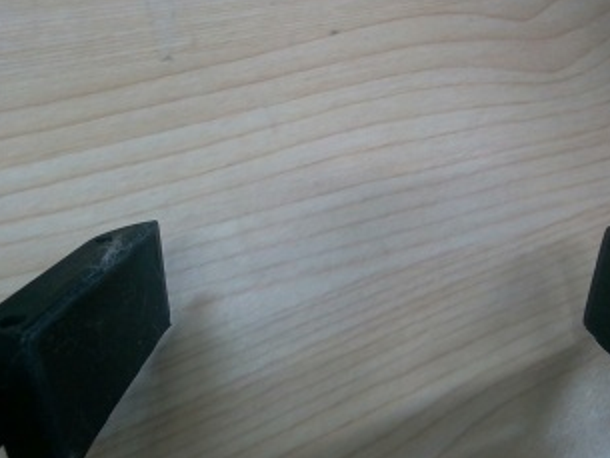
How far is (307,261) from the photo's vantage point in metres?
0.11

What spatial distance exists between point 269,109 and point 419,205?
0.174 ft

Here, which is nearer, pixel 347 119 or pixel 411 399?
pixel 411 399

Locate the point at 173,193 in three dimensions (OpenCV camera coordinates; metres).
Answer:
(-0.035, -0.010, 0.119)

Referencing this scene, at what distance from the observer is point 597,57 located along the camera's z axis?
0.13 metres

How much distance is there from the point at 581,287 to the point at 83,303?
0.10 meters

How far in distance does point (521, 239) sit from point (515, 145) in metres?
0.03

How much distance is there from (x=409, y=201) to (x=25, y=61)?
0.421 ft

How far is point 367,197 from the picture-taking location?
11.5cm

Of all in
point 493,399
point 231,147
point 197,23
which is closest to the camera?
point 493,399

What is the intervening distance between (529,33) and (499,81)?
1.05 inches

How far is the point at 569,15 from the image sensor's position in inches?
5.67

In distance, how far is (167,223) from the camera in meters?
0.12

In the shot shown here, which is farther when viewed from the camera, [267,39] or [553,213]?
[267,39]

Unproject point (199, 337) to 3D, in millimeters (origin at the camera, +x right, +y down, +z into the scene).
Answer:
(-24, 25, 101)

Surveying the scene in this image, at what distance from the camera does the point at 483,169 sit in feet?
0.38

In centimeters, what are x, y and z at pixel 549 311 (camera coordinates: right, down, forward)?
(5.8, 1.9, 9.9)

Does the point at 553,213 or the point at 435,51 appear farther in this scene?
the point at 435,51

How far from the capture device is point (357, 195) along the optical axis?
0.12 m

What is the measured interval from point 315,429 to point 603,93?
129 millimetres

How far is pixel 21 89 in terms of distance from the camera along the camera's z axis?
13.8cm

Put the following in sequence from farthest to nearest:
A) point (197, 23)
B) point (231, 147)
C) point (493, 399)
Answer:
point (197, 23)
point (231, 147)
point (493, 399)

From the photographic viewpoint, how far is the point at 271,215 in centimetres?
11.4
